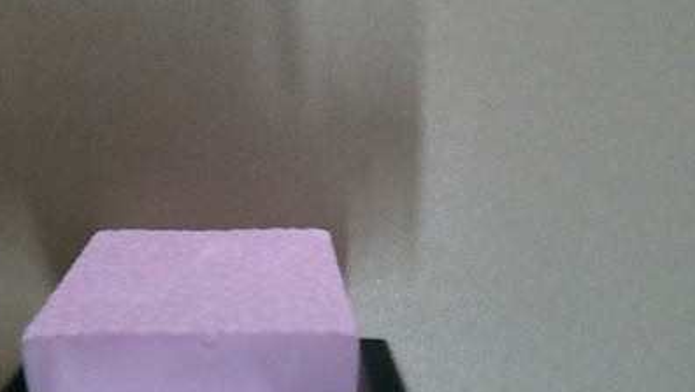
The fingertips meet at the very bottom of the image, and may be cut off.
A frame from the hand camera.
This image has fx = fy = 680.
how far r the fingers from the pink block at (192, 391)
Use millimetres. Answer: 49
